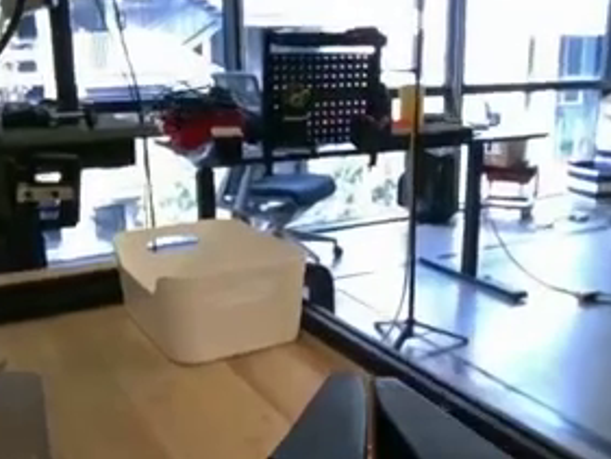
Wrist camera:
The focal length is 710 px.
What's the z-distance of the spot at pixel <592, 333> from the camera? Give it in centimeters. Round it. About 287 cm
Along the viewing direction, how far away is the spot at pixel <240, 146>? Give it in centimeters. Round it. About 258 cm
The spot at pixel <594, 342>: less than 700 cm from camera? Yes
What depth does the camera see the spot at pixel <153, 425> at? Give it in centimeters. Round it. About 50 cm
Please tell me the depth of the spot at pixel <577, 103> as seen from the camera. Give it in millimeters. About 5163 mm
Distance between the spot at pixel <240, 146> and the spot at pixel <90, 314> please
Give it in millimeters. About 1880 mm
